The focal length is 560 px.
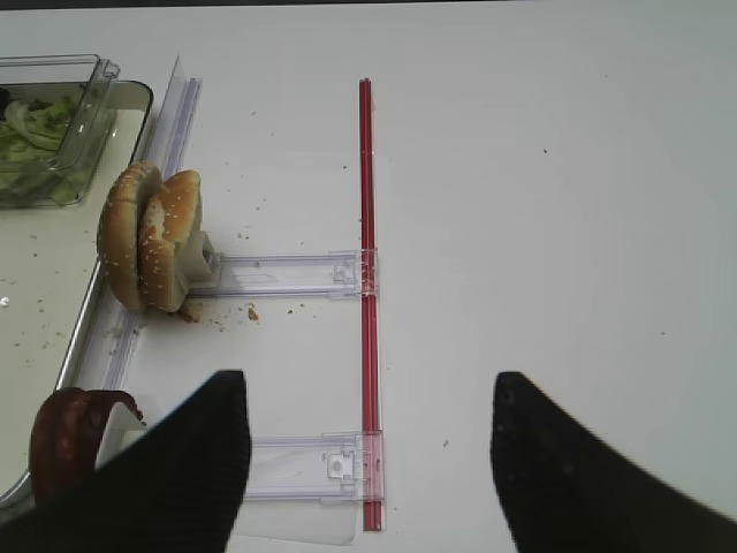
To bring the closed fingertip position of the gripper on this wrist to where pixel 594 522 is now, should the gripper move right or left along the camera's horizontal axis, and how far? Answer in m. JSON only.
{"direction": "right", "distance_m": 0.028}

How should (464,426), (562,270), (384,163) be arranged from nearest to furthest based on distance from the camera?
(464,426) → (562,270) → (384,163)

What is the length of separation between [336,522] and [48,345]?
0.730ft

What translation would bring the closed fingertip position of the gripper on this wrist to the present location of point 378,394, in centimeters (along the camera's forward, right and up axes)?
(23.4, 0.4, -5.2)

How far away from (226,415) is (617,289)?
358 millimetres

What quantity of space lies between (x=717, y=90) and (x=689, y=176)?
0.130m

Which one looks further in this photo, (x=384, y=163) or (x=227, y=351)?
(x=384, y=163)

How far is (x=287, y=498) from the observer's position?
31.8cm

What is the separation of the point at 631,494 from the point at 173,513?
0.062 m

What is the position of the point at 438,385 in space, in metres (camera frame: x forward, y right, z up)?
(0.357, 0.042, -0.080)

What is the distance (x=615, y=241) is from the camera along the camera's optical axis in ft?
1.392

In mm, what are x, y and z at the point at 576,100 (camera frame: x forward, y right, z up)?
(523, 189, 146)

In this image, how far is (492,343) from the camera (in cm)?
37.4

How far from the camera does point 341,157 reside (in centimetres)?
48.2

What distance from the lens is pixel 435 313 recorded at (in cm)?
38.8

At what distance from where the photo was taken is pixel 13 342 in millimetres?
375

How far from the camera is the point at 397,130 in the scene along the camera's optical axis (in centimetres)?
50.1

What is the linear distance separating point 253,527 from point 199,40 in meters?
0.476

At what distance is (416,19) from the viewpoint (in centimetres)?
60.7

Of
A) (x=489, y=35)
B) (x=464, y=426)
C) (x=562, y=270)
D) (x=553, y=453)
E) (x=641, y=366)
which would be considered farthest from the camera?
(x=489, y=35)

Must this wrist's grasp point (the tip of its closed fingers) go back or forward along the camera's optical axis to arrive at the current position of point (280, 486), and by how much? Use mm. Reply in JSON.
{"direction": "forward", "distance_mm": 202}

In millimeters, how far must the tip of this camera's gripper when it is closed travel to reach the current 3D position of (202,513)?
39

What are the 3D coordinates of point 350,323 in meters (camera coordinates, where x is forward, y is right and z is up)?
(0.385, -0.014, -0.044)

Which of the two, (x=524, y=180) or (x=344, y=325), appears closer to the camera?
(x=344, y=325)

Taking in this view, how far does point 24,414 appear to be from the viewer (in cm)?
34.6

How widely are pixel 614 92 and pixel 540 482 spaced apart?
1.699 feet

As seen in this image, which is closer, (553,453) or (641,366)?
(553,453)
